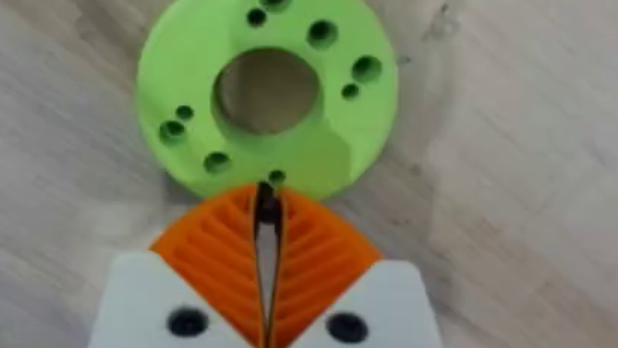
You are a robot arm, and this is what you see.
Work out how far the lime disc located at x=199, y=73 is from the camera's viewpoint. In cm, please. That's 17.9 cm.
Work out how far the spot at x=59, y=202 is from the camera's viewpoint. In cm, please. That's 21.7 cm.
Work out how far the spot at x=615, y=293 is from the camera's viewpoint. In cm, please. That's 25.9 cm.
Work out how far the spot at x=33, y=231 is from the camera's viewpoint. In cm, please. That's 22.1 cm.
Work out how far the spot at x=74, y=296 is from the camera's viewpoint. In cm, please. That's 23.6 cm.
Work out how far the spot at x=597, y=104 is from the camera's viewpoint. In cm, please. That's 22.1 cm.
